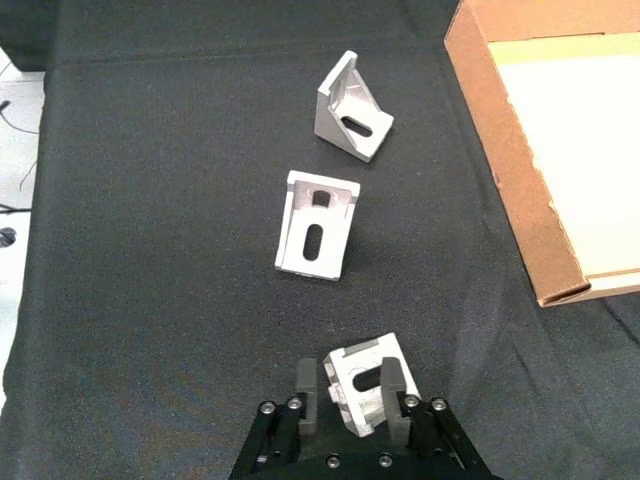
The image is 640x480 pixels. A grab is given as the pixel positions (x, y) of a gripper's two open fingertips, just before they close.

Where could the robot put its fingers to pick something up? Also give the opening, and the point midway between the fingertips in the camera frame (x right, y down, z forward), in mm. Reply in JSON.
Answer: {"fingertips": [[261, 226], [366, 243]], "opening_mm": 57, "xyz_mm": [-3, -3, 211]}

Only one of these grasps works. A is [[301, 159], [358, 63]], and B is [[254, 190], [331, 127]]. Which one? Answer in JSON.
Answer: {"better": "A", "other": "finger_hits_object"}

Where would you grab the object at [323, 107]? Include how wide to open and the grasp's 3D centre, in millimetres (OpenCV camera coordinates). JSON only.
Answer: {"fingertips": [[321, 148], [369, 85]], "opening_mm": 57, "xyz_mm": [17, -76, 240]}

